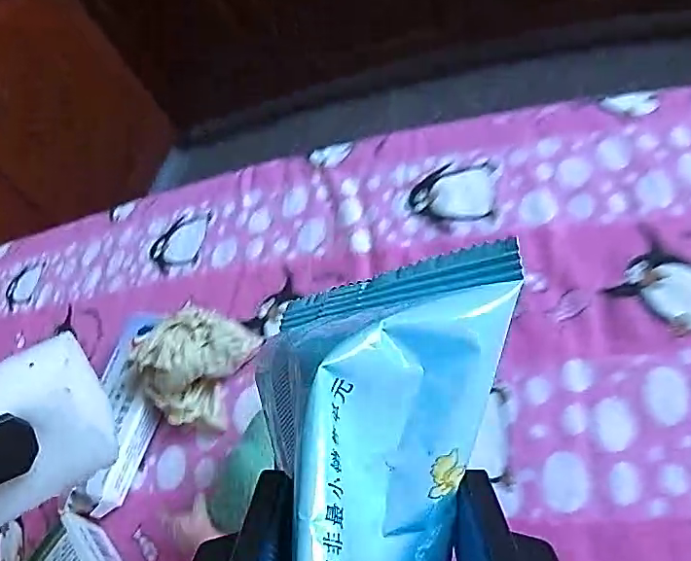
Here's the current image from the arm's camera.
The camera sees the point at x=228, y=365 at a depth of 12 inches.
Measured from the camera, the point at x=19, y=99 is 42 inches away.
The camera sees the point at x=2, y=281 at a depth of 20 inches.
